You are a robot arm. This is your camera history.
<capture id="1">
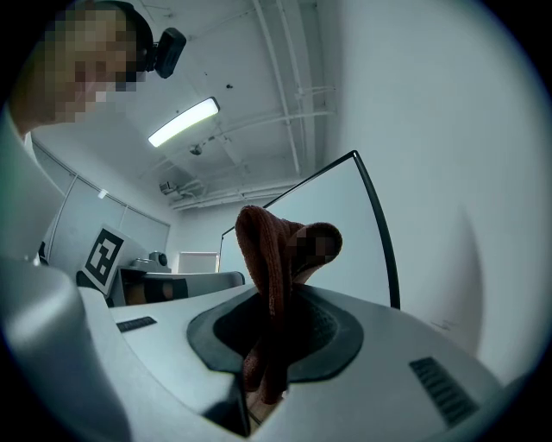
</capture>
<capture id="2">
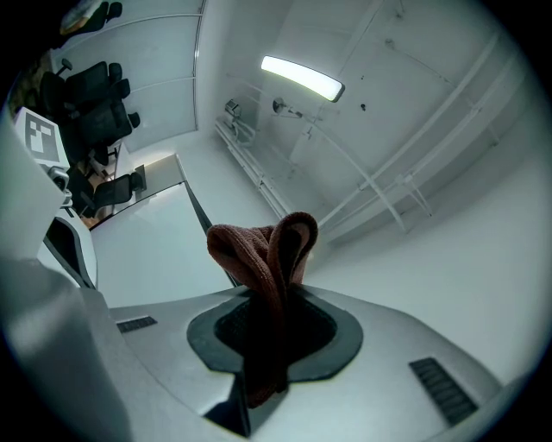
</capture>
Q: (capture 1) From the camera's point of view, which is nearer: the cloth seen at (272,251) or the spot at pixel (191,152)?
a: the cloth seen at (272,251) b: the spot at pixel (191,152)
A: a
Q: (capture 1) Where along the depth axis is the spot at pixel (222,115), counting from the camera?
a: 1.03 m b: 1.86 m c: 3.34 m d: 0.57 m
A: b
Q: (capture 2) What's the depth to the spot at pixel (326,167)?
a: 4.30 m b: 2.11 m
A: b
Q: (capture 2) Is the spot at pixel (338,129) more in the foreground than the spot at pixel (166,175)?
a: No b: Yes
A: b
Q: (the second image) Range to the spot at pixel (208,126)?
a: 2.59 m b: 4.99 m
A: a
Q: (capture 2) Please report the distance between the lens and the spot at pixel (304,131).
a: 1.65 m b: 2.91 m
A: a
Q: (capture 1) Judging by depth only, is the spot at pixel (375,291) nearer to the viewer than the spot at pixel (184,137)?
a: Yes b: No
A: a
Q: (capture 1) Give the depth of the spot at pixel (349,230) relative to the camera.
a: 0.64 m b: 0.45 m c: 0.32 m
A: c
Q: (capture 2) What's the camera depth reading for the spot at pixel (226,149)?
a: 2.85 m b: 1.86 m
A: a
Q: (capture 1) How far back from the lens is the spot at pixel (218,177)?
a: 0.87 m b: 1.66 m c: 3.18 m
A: c
